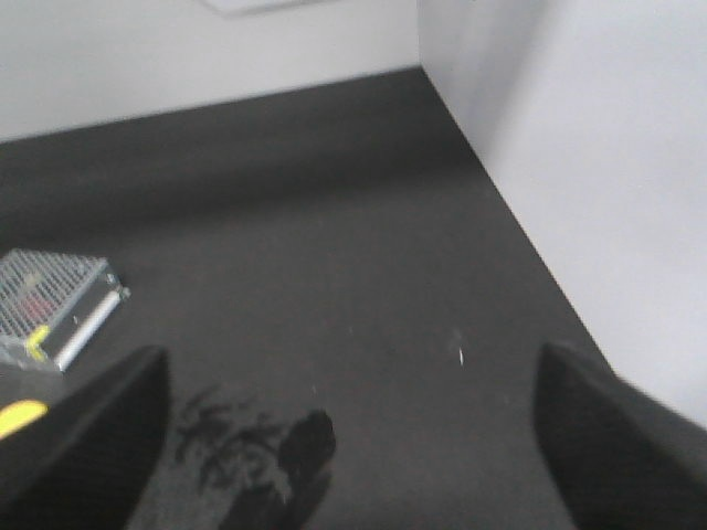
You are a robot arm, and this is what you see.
Depth-wise, of the spot at pixel (672, 242) and the white wall at pixel (597, 165), the nearer is the spot at pixel (672, 242).
Relative to the camera, the spot at pixel (473, 495) sits at a depth of 335 millimeters.
From where the picture was taken, the spot at pixel (251, 479) is about 362 millimeters away.
